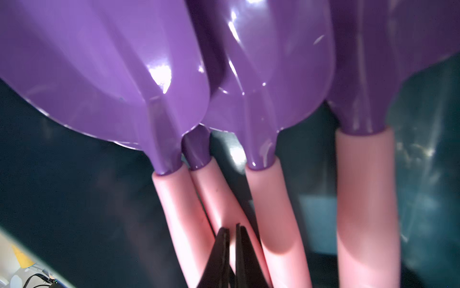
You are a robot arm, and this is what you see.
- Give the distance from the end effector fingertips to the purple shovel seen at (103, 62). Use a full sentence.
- The purple shovel seen at (103, 62) is located 3.9 inches from the end effector's fingertips.
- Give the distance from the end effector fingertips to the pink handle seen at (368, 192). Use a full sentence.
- The pink handle seen at (368, 192) is located 2.8 inches from the end effector's fingertips.
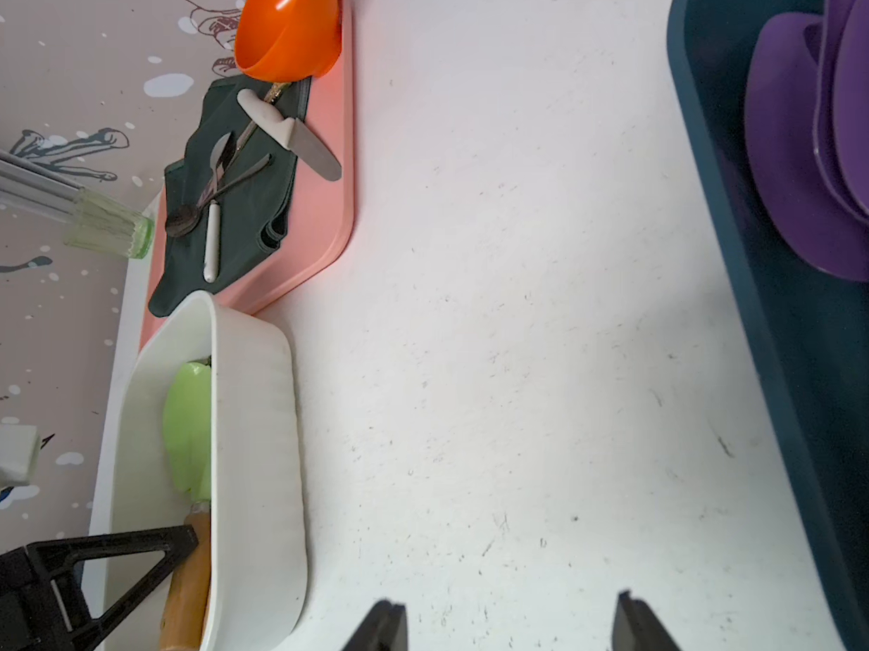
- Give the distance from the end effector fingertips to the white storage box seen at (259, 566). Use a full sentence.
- The white storage box seen at (259, 566) is located 9.5 inches from the end effector's fingertips.
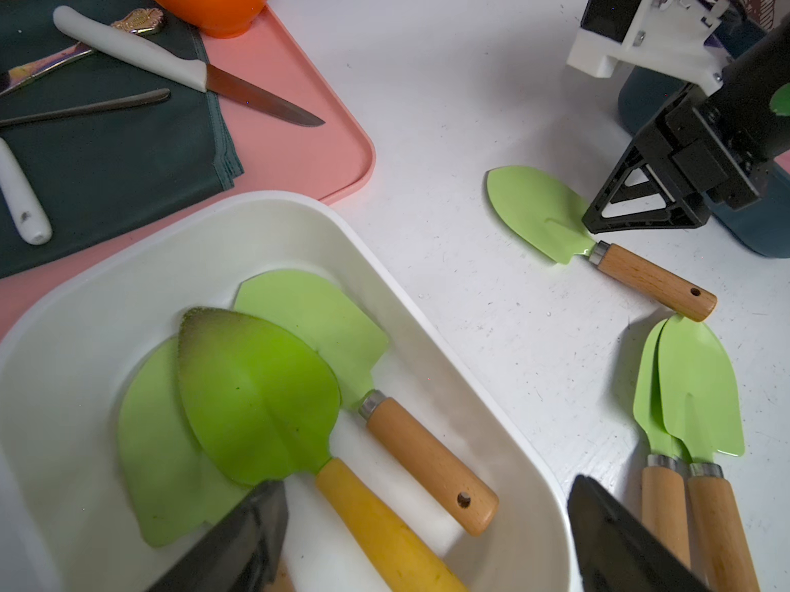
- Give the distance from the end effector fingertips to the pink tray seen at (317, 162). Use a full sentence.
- The pink tray seen at (317, 162) is located 9.9 inches from the end effector's fingertips.
